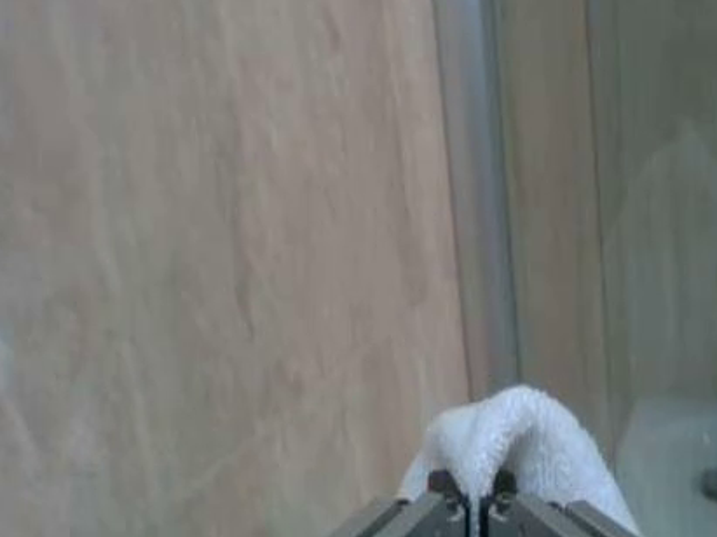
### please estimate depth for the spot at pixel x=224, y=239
about 28.1 cm

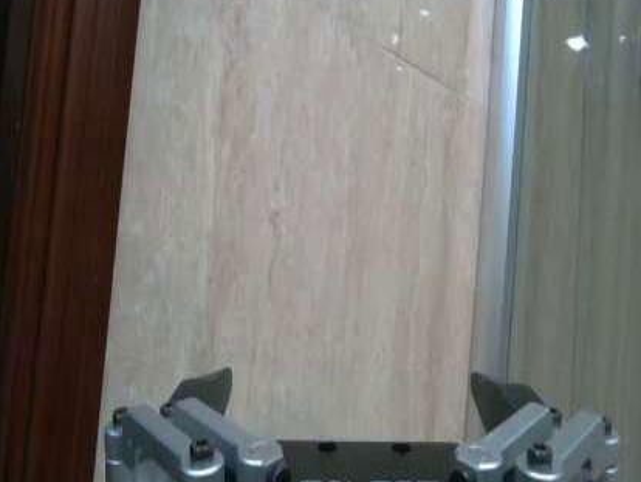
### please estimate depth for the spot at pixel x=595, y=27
about 62.4 cm

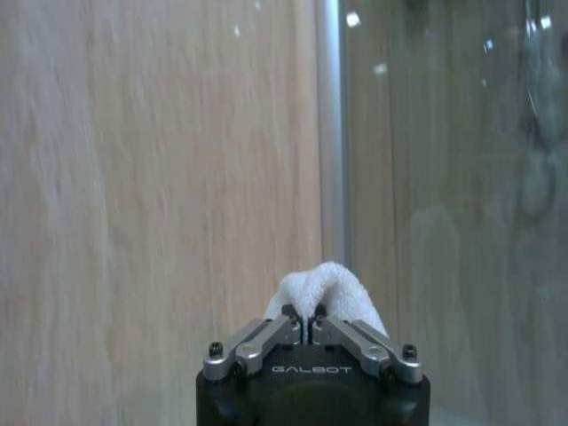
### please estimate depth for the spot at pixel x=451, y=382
about 43.3 cm

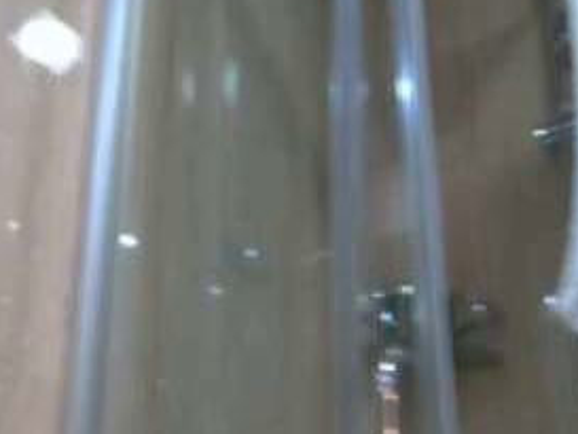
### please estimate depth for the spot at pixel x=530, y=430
about 122.8 cm

